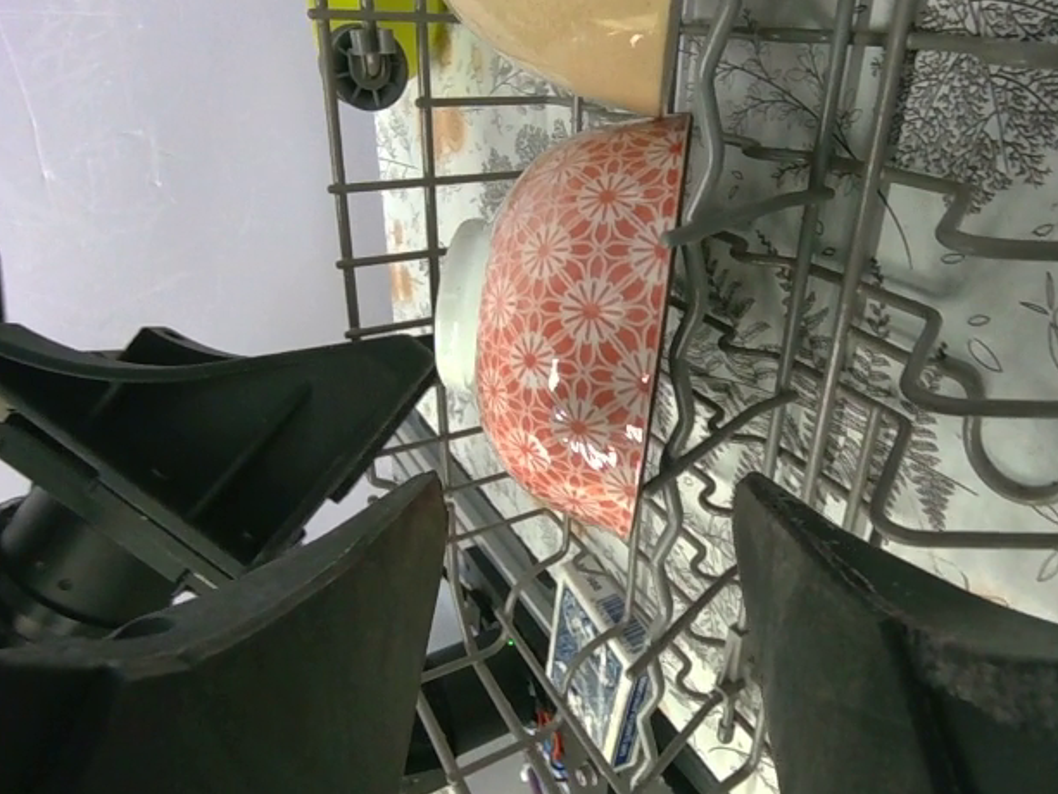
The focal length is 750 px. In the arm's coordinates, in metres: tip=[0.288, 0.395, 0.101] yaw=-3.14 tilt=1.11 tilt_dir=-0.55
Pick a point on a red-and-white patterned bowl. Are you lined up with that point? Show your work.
Red-and-white patterned bowl: pixel (577, 318)
Spot straight below the gripper: (885, 401)
Offset right in the image ~ -0.017 m
Offset up in the image ~ 0.029 m
Image right, in the arm's axes = (cos(yaw), sin(yaw)) = (cos(-3.14), sin(-3.14)) = (-1.000, -0.002)
Image up, in the arm's axes = (-sin(yaw), cos(yaw)) = (0.002, -1.000)
Move = offset right * image right + offset up * image up = -0.017 * (-1.000, -0.002) + 0.029 * (0.002, -1.000) = (0.017, -0.029) m
New position = tip + move = (0.288, 0.395) + (0.017, -0.029) = (0.305, 0.366) m
Distance to move = sqrt(0.017**2 + (-0.029)**2) = 0.034 m
Lined up (within 0.02 m)? 0.034 >= 0.02, so no
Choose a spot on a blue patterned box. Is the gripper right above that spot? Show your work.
Blue patterned box: pixel (601, 660)
Spot straight below the gripper: (885, 401)
Offset right in the image ~ -0.123 m
Offset up in the image ~ -0.172 m
Image right, in the arm's axes = (cos(yaw), sin(yaw)) = (cos(-3.14), sin(-3.14)) = (-1.000, -0.002)
Image up, in the arm's axes = (-sin(yaw), cos(yaw)) = (0.002, -1.000)
Move = offset right * image right + offset up * image up = -0.123 * (-1.000, -0.002) + (-0.172) * (0.002, -1.000) = (0.123, 0.172) m
New position = tip + move = (0.288, 0.395) + (0.123, 0.172) = (0.411, 0.567) m
Distance to move = sqrt(0.123**2 + 0.172**2) = 0.211 m
Lined up (within 0.02 m)? 0.211 >= 0.02, so no
